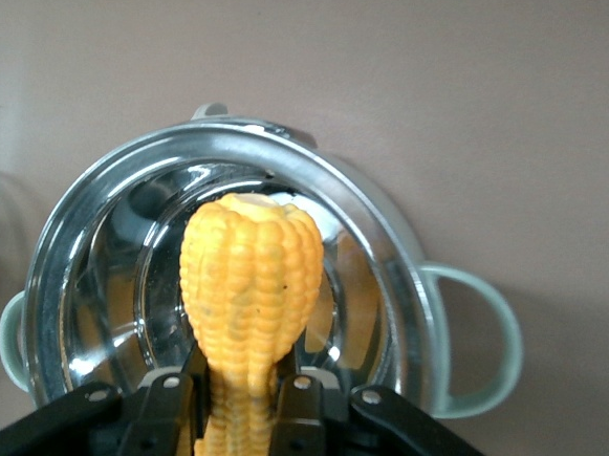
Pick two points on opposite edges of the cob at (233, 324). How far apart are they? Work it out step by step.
Real span ≈ 3.8 cm
Edge pixels: (190, 324), (306, 324)
Span in pixels = 306 - 190 = 116 px
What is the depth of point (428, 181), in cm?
29.9
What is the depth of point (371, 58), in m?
0.31
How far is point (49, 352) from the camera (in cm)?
22.9
